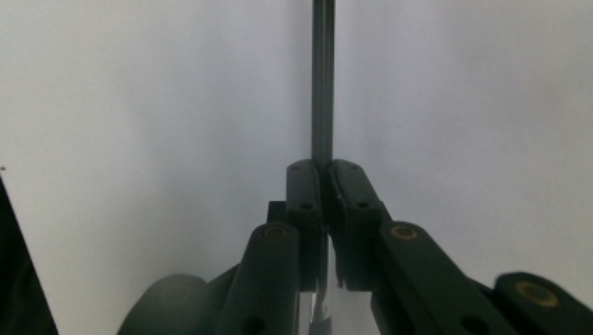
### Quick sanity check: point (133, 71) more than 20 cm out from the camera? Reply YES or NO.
NO

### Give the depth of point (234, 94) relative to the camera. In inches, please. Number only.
5.3

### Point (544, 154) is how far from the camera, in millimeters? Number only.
127

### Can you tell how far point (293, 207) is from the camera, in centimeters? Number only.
7.4

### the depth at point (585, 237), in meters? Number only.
0.127

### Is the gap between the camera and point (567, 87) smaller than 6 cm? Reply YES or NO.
NO

